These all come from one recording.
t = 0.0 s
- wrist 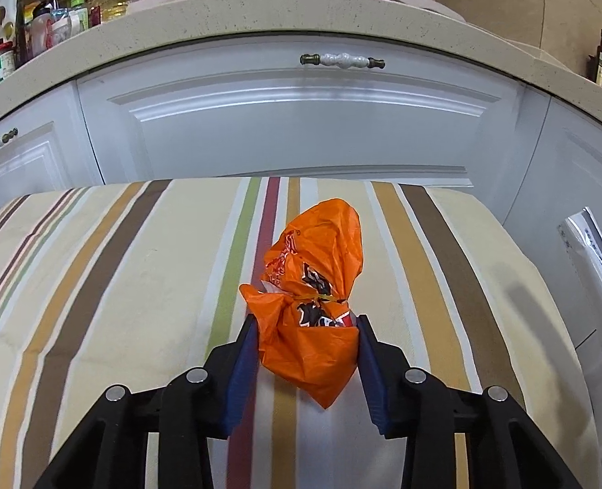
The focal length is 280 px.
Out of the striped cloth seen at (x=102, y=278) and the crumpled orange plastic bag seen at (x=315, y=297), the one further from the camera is the striped cloth.
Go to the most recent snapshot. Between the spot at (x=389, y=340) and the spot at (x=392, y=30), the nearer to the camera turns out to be the spot at (x=389, y=340).
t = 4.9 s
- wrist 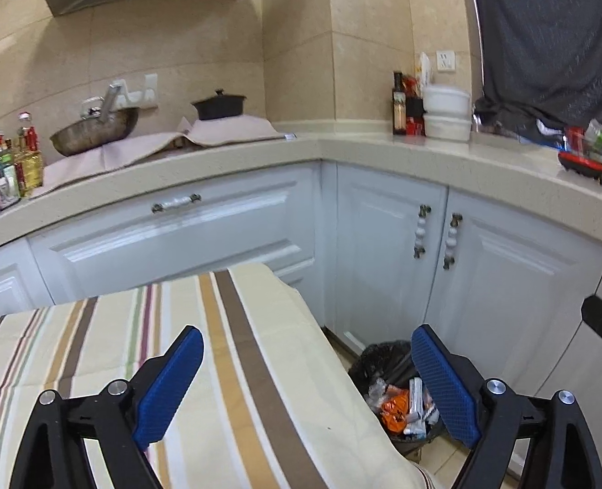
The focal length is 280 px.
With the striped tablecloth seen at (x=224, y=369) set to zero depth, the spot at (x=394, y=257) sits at 0.348 meters.
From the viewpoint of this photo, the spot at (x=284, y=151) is 0.700 meters away.
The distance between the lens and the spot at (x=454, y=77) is 0.834 meters.
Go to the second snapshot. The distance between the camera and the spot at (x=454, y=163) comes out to 0.430 meters.
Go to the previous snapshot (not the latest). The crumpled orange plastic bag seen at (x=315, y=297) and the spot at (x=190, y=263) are 0.125 meters apart.
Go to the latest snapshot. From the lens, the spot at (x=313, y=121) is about 0.941 meters away.
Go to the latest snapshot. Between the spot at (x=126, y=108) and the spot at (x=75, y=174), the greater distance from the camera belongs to the spot at (x=126, y=108).
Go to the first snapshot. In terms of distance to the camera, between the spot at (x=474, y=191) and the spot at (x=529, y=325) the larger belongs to the spot at (x=474, y=191).
